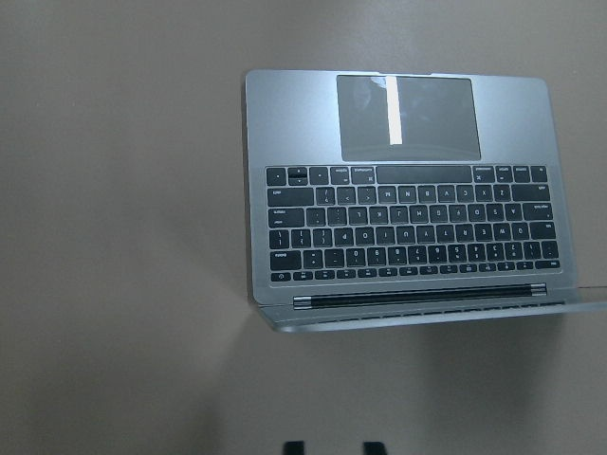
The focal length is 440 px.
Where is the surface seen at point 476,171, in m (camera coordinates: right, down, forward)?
(0.164, -0.056, 0.418)

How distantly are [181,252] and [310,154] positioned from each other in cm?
14.2

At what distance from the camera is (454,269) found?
1.307ft

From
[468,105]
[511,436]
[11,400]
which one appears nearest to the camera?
[11,400]

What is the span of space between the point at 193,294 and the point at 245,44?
9.28 inches

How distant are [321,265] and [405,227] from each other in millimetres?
85

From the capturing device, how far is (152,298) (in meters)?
0.364

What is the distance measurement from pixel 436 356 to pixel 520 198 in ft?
0.559

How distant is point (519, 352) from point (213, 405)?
27.7 cm

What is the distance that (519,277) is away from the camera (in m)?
0.408

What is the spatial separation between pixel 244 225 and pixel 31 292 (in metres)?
0.177

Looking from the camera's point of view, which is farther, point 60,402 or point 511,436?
point 511,436

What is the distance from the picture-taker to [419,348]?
0.392 metres

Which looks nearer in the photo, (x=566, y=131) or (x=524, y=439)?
(x=524, y=439)

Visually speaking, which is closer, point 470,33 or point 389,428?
point 389,428

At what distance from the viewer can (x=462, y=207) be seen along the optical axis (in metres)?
0.409

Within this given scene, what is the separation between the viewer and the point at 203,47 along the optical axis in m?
0.407

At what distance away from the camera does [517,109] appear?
438 mm

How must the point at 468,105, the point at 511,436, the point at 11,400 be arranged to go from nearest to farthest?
the point at 11,400, the point at 511,436, the point at 468,105

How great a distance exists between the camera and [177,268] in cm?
37.1

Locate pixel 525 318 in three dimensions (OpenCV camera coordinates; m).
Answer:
(0.207, 0.082, 0.411)

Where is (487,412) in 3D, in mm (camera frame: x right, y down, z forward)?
(163, 162, 391)

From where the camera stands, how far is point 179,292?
1.208ft
